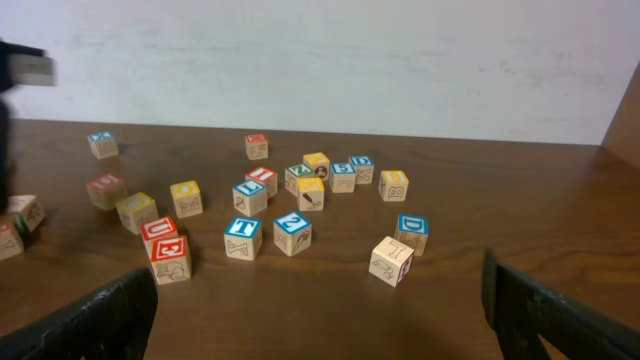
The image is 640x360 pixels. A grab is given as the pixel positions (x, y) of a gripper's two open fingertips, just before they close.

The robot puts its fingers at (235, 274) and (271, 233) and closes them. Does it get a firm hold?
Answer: No

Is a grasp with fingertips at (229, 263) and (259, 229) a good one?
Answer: Yes

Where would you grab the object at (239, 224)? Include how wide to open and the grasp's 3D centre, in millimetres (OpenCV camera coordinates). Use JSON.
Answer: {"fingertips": [[221, 240], [270, 250]], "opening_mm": 54, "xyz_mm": [-75, 70, 339]}

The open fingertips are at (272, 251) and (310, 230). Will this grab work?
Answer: Yes

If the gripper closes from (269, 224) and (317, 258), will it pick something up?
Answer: Yes

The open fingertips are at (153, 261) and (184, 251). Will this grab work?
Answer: No

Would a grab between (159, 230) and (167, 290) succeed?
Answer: Yes

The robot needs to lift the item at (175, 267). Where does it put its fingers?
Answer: [[138, 267], [197, 246]]

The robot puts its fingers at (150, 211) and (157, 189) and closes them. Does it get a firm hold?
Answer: No

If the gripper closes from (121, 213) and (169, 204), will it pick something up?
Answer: No

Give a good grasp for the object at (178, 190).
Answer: [[165, 210], [209, 200]]

